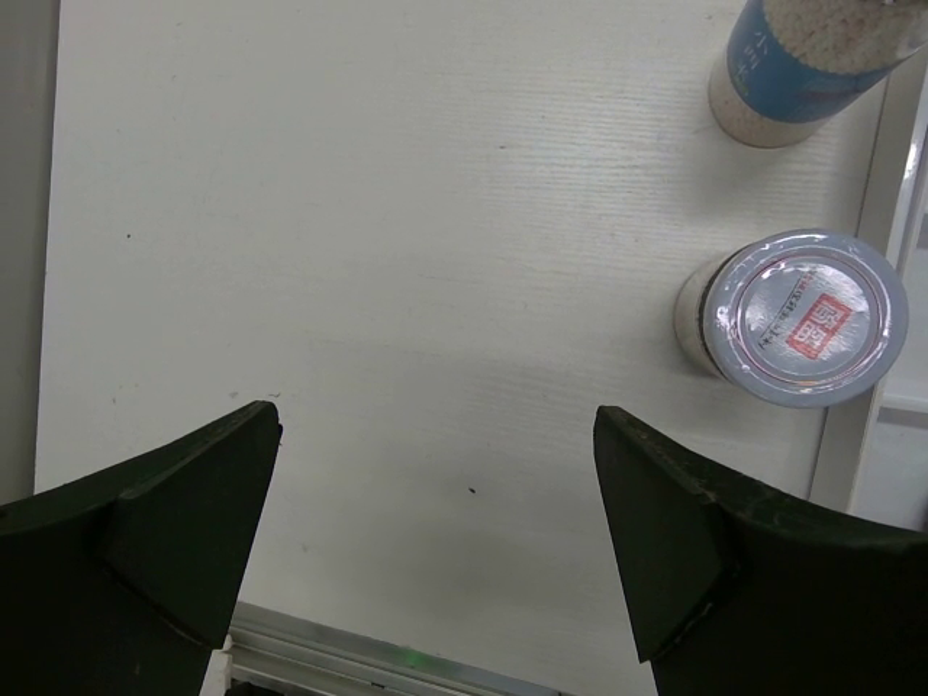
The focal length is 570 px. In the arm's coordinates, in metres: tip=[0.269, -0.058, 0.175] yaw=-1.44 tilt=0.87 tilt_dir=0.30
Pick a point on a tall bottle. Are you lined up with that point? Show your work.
Tall bottle: at (814, 58)
Where the gripper would land, going straight down: (506, 375)
Gap right in the picture: about 0.113 m
Gap up in the picture: about 0.112 m
Picture right, in the arm's axes = (cos(yaw), sin(yaw)) = (cos(-1.44), sin(-1.44)) = (0.130, -0.991)
Picture up, in the arm's axes = (-sin(yaw), cos(yaw)) = (0.991, 0.130)
Move = gap right * picture right + gap up * picture up = 0.113 * (0.130, -0.991) + 0.112 * (0.991, 0.130) = (0.126, -0.097) m
Target = tip + move = (0.269, -0.058) + (0.126, -0.097) = (0.395, -0.155) m
Length of the move = sqrt(0.126^2 + (-0.097)^2) = 0.159 m
Lined up (within 0.02 m)? 0.159 >= 0.02, so no
